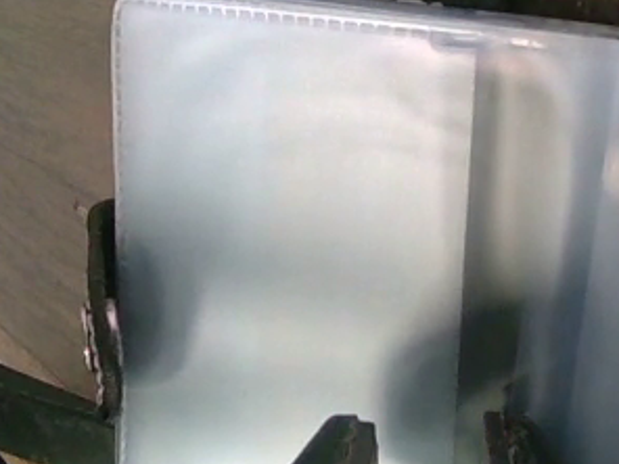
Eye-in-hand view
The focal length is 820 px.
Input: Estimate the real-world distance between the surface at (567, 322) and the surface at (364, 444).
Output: 2.5 cm.
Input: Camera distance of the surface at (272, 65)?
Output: 9.7 cm.
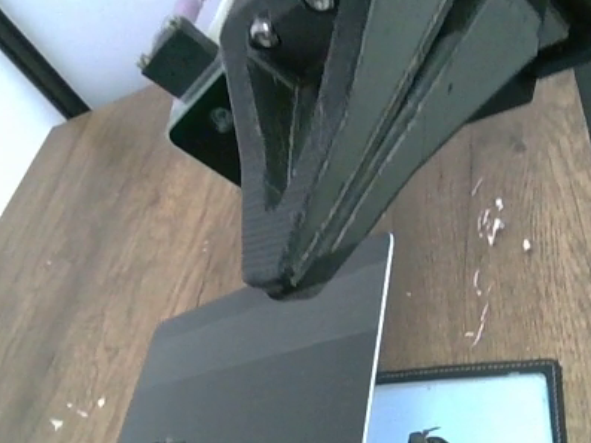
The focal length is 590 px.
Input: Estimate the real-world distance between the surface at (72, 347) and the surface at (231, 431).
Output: 45.3 cm.
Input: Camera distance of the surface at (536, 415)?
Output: 27.5 cm.
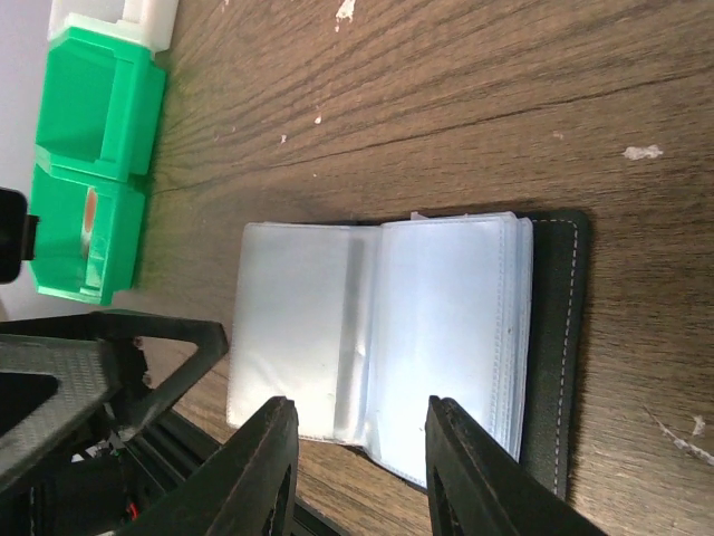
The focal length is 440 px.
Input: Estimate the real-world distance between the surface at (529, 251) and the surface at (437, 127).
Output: 6.9 cm.
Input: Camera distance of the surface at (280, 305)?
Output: 20.5 cm.
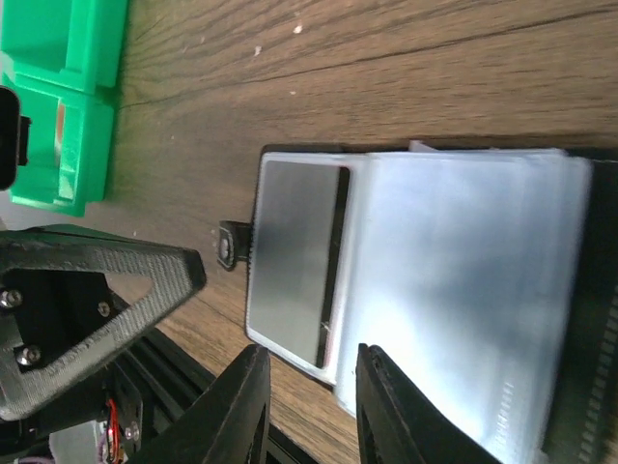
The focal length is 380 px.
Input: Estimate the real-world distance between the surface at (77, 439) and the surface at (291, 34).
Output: 56.5 cm.
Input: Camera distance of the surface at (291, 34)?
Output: 18.5 cm.
